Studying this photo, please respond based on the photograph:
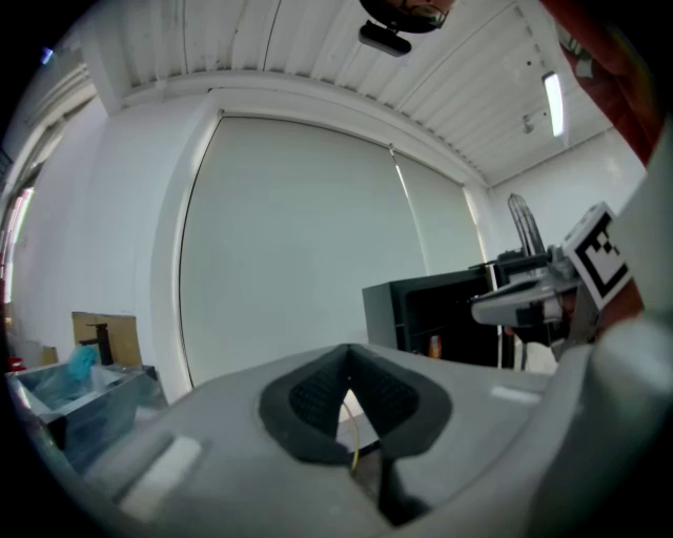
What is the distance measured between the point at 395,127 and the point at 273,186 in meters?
1.452

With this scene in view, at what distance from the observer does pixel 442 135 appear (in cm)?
150.0

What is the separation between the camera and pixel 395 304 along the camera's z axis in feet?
1.204

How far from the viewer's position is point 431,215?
4.977 feet

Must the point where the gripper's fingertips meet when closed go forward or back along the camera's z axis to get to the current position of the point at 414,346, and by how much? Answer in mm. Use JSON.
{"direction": "forward", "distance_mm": 520}

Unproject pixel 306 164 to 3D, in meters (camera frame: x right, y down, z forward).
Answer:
(-0.262, -0.765, 1.039)

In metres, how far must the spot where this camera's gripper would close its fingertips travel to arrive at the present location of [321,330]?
0.839

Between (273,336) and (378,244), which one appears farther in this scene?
(378,244)

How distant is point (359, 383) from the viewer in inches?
3.72

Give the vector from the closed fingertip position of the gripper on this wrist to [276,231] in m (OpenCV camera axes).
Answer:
(-0.395, -0.261, 0.766)

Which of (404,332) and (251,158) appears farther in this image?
(251,158)

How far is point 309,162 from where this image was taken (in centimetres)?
105.2

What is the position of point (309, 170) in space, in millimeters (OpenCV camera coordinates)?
(-235, -706, 1038)

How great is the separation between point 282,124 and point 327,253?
120.9 cm

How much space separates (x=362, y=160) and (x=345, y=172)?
28.7 centimetres

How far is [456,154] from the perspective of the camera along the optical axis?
67.55 inches

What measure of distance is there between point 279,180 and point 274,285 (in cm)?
69.3

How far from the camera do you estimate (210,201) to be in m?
0.741

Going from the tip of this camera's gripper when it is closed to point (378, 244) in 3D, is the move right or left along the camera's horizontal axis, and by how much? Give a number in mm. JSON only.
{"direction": "right", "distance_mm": 262}

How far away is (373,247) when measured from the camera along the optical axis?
1127 millimetres

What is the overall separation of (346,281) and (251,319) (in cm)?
59.5

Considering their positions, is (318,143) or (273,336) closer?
(273,336)

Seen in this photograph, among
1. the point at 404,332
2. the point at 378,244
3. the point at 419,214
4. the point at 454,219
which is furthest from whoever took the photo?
the point at 454,219

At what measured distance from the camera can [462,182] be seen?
6.705ft

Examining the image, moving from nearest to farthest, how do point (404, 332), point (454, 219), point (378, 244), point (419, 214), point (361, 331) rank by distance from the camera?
point (404, 332) < point (361, 331) < point (378, 244) < point (419, 214) < point (454, 219)

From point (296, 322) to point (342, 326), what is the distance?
0.281 meters

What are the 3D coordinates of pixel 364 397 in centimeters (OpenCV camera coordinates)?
(1.5, 9.0, 8.9)
